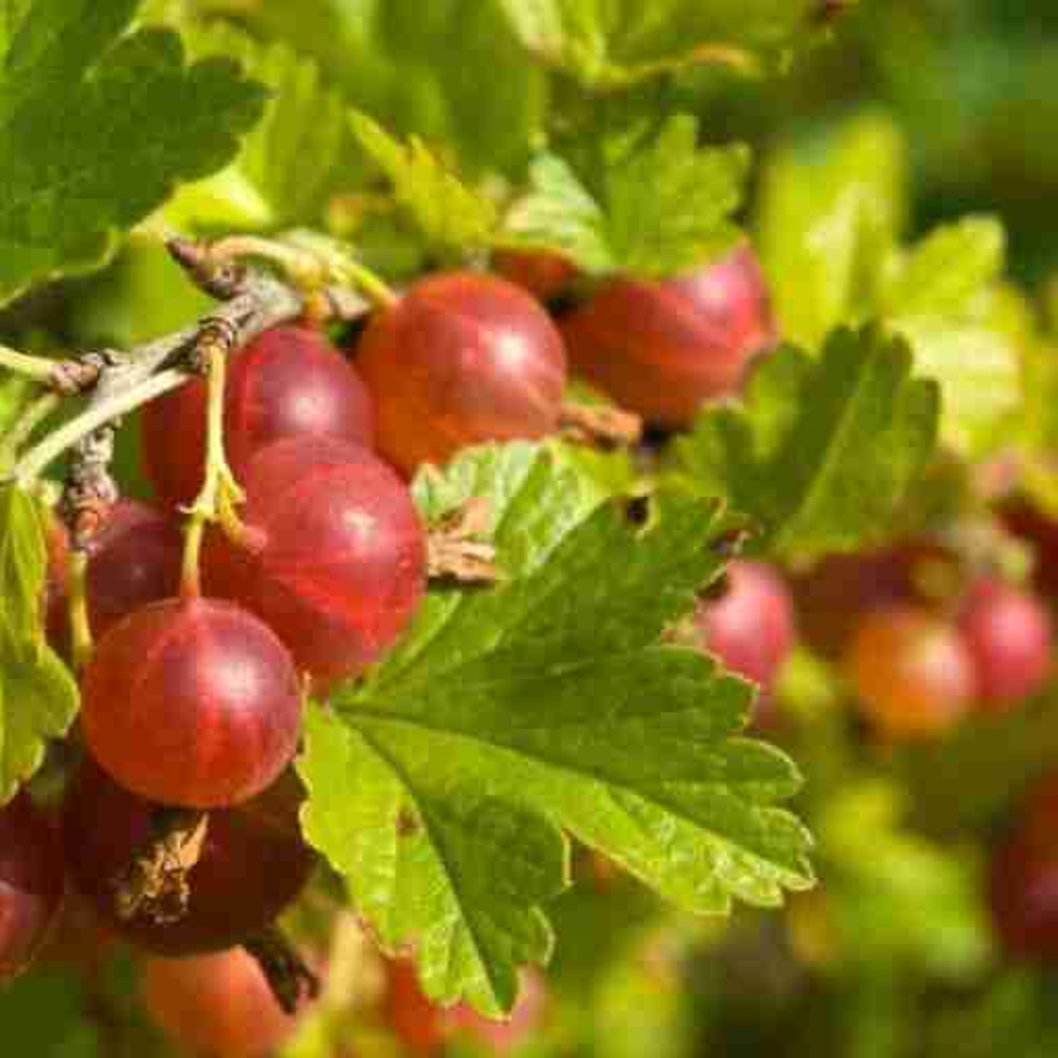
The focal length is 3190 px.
Not the pixel distance, the real one: how far is the berry stalk at (212, 481) from the ripe berry at (216, 880) in millimeters? Roughly is fine. Digits only.

29

What is the depth value of the berry stalk at (212, 481) in millimeters? Roughly is fine. Digits only.

210

Along the viewing direction, how far away is the small green leaflet at (545, 736) in millimeters? Roughly is fine. Digits only.

225

Depth of the ripe berry at (216, 880) from the viewer in millimeters? Roughly is fine. Digits only.

220

how far is it the spot at (392, 905) to the small green leaflet at (545, 736)
Use millimeters. Roughly is fine. Digits only.

17

distance camera the spot at (516, 388)
Use millimeters. Roughly is fine. Digits only.

238

Which lies at the greater depth: the spot at (686, 15) or the spot at (83, 222)?

spot at (686, 15)

Determine whether the spot at (392, 905) is positioned at a distance of less than 100 millimetres from the camera. Reply YES or NO.

NO

